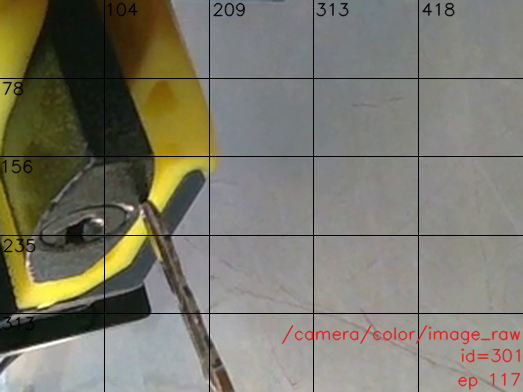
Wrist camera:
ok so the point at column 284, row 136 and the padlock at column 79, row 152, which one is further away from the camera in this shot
point at column 284, row 136

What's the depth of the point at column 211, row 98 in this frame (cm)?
21.6

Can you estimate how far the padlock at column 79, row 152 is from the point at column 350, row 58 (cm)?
10.3

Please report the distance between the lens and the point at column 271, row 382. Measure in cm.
19.6

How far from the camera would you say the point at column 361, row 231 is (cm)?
16.1

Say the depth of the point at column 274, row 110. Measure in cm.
18.8

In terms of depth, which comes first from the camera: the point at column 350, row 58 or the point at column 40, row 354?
point at column 350, row 58

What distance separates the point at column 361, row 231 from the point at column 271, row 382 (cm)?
6.2

